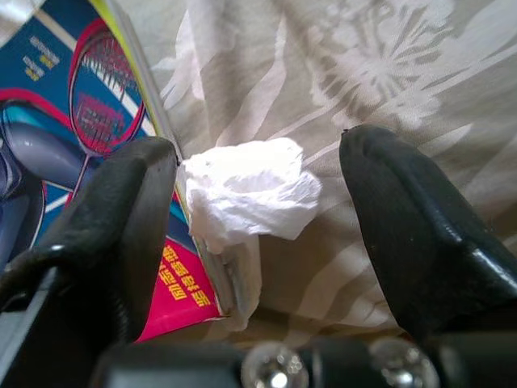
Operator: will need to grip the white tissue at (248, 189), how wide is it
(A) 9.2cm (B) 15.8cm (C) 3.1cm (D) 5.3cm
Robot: C
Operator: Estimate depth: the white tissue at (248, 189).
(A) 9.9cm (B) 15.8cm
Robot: A
